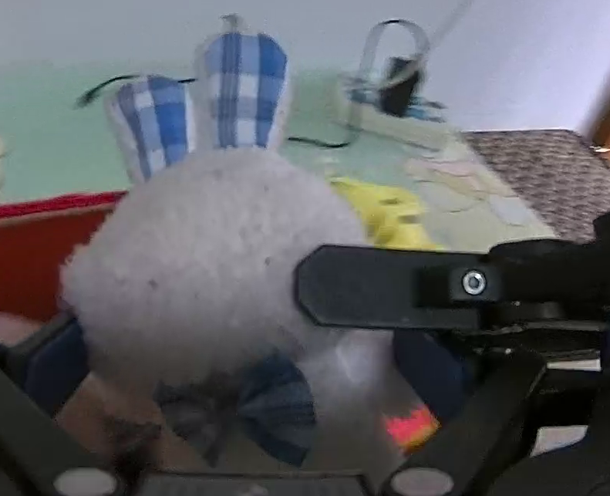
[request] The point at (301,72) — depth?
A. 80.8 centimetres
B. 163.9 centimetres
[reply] A. 80.8 centimetres
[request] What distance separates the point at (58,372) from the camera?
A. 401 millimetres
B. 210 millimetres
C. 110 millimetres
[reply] C. 110 millimetres
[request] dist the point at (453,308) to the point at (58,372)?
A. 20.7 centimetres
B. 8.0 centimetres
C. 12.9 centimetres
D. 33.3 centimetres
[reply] B. 8.0 centimetres
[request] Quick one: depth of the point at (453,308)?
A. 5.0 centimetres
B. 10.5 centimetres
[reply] B. 10.5 centimetres
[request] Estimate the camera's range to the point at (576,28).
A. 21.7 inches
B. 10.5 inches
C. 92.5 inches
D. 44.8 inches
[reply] D. 44.8 inches
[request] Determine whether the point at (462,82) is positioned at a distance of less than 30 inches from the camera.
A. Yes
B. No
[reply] B. No
